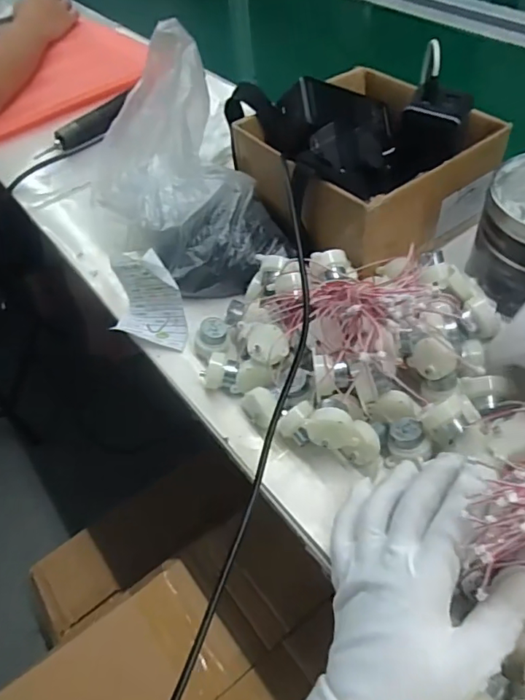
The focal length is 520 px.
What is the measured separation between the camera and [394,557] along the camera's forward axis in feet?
0.972

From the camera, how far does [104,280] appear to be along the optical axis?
57.5cm

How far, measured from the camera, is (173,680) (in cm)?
51.8

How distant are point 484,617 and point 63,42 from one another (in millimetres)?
1035

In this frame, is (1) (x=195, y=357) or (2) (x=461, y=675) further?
(1) (x=195, y=357)

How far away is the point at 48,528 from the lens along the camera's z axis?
1169mm

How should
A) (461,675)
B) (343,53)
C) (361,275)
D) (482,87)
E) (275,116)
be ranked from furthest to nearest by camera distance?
(343,53)
(482,87)
(275,116)
(361,275)
(461,675)

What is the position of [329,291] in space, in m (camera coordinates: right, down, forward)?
(0.054, -0.047, 0.419)

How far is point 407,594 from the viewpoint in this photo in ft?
0.920

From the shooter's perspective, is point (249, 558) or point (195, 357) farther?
point (249, 558)

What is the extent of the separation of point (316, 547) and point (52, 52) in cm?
92.6

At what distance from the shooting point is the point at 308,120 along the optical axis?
51.2 centimetres

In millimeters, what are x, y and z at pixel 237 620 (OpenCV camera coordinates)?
(-26, 280, 539)

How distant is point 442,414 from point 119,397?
819mm

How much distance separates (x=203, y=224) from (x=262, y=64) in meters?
1.189

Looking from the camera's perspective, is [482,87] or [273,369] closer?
[273,369]

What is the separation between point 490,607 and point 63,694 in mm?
441

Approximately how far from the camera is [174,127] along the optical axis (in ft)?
1.747

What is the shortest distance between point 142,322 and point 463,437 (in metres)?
0.311

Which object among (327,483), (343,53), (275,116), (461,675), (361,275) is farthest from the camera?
(343,53)

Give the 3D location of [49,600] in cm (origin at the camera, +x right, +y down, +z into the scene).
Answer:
(-36.6, 43.1, 89.4)

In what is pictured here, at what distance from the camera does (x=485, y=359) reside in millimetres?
421

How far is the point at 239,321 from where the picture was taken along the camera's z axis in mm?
467
